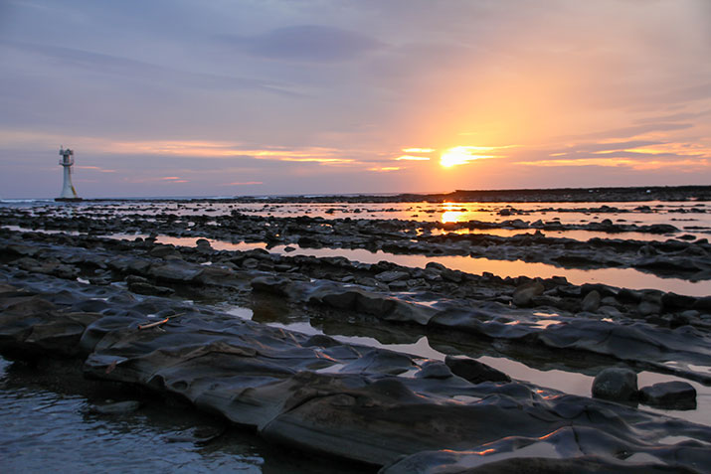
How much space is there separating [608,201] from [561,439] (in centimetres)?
5706

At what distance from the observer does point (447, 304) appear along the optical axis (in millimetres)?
7168

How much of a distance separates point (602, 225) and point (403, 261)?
13.6 meters

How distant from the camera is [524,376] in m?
4.86

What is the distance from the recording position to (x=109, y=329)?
5.11 metres

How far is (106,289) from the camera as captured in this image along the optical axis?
7742 mm

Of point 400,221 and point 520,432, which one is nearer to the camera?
point 520,432

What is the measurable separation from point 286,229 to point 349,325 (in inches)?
681

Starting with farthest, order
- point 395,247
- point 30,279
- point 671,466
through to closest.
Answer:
point 395,247
point 30,279
point 671,466

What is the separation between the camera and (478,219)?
30172 millimetres

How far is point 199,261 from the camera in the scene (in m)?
13.2

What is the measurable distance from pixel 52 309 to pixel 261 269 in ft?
17.9

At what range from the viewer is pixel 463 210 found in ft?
140

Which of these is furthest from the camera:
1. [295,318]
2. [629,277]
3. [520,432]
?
[629,277]

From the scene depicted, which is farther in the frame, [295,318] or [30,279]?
[30,279]

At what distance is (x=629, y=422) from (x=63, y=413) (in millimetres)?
4191

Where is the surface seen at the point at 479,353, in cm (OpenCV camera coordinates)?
(147, 137, 564)

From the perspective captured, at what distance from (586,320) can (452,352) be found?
69.9 inches

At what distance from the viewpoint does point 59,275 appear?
10.2 m

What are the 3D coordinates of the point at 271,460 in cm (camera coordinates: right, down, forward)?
(-54, 144, 307)

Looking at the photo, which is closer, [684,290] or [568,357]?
[568,357]

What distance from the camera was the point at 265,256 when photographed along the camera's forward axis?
500 inches

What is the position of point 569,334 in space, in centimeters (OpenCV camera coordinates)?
(255, 116, 570)
